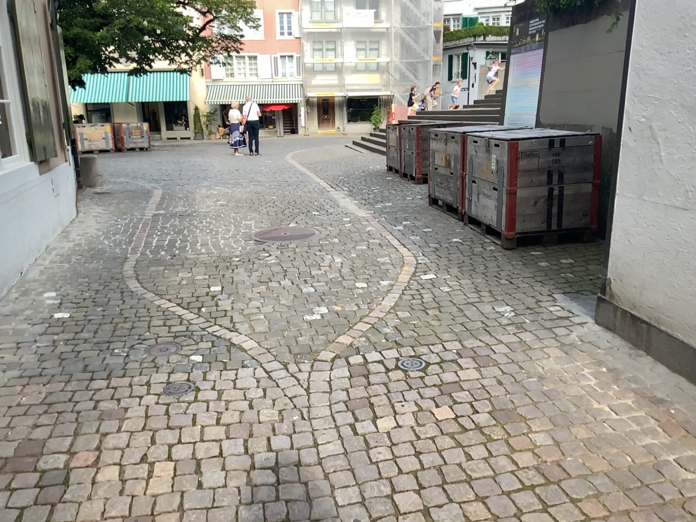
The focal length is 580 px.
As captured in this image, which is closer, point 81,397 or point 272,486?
point 272,486

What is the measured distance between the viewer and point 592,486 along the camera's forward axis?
2.06 metres

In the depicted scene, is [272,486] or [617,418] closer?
[272,486]

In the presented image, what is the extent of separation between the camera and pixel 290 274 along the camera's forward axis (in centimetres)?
457

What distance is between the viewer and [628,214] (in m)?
3.05

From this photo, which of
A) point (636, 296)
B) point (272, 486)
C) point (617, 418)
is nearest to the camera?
point (272, 486)

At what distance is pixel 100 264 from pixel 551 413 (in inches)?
152

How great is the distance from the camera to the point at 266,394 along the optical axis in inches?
110

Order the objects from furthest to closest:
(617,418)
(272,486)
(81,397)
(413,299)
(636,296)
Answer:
(413,299)
(636,296)
(81,397)
(617,418)
(272,486)

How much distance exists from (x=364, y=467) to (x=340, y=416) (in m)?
0.39

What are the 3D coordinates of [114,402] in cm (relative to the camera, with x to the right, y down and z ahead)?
(-106, 66, 269)

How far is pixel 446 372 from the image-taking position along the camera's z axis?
2.92m

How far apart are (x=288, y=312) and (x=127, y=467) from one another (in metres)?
1.72

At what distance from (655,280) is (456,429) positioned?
132 centimetres

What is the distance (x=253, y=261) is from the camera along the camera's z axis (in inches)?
194

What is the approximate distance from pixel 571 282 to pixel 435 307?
1081mm

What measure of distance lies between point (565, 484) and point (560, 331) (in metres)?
1.36

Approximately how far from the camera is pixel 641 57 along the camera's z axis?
9.66ft

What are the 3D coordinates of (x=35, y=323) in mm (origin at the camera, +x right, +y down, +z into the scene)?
(-1897, 385, 3568)

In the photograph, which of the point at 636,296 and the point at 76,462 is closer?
the point at 76,462

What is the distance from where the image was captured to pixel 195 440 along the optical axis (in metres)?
2.41

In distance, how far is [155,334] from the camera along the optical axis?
11.4ft

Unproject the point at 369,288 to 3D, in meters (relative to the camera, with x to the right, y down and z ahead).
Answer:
(0.20, 0.20, 4.25)
